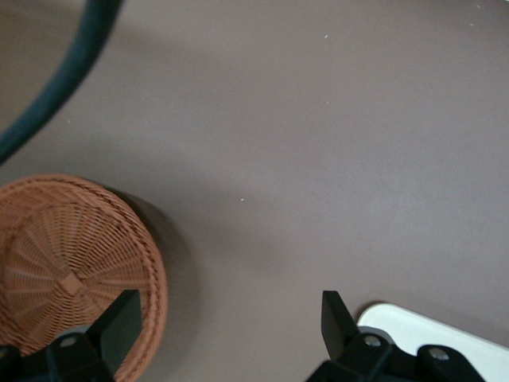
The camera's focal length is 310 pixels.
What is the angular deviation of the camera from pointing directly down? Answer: 6 deg
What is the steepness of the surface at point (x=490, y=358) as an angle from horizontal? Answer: 1 deg
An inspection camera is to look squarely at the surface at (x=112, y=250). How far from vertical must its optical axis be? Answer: 2 deg
